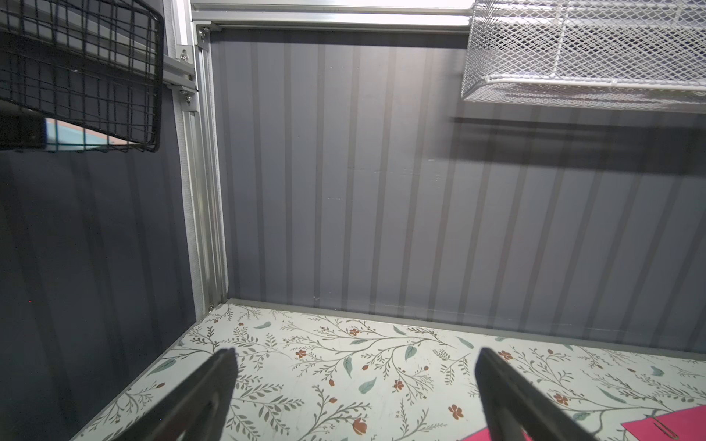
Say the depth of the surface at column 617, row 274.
0.428 metres
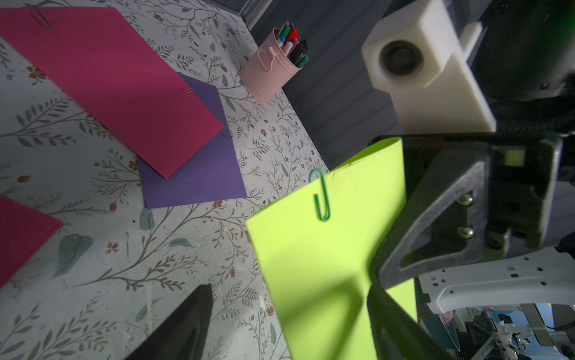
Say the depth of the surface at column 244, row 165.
0.367 metres
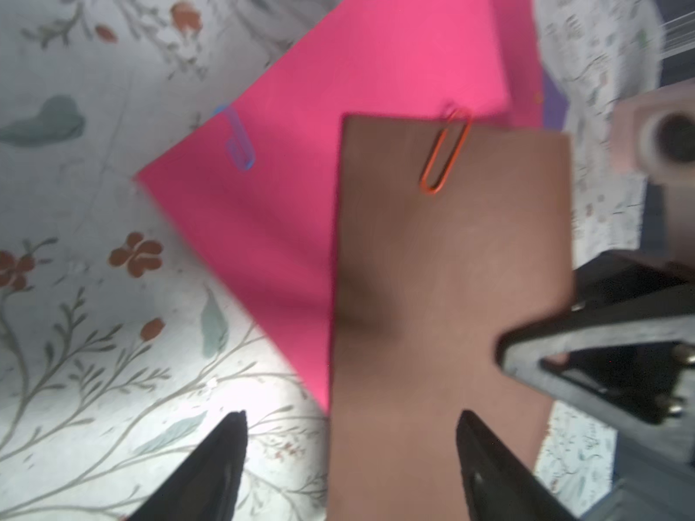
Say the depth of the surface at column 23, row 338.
0.102 metres
